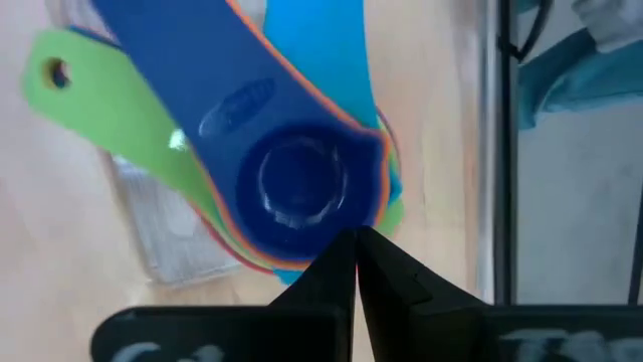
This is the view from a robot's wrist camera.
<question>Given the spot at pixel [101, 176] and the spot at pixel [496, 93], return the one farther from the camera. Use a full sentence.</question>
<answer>Depth comparison of the spot at pixel [101, 176] and the spot at pixel [496, 93]: the farther is the spot at pixel [496, 93].</answer>
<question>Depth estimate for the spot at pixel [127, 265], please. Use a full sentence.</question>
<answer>The spot at pixel [127, 265] lies at roughly 7.1 in from the camera.</answer>
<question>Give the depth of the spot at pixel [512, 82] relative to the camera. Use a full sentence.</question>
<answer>The distance between the lens and the spot at pixel [512, 82] is 8.4 in.</answer>
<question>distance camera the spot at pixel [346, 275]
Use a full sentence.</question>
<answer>The image puts the spot at pixel [346, 275] at a depth of 2.8 in.</answer>
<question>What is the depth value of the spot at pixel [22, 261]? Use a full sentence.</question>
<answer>The spot at pixel [22, 261] has a depth from the camera of 6.6 in.</answer>
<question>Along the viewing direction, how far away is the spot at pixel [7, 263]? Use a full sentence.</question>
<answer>The camera depth at the spot at pixel [7, 263] is 6.5 in.</answer>
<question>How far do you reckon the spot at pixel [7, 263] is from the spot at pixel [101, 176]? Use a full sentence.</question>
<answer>As the crow flies, the spot at pixel [7, 263] to the spot at pixel [101, 176] is 2.6 in.</answer>
